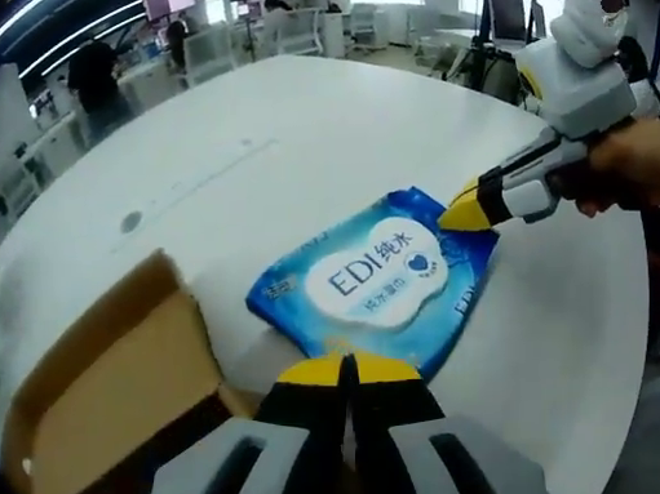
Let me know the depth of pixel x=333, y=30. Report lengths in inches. 116.0 inches
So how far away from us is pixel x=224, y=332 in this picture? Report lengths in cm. 20.5 centimetres
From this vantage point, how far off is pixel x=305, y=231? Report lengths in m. 0.264 metres
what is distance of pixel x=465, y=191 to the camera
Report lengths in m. 0.198 metres
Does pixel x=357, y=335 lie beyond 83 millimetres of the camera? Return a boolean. true
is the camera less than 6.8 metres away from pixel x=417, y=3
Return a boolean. true
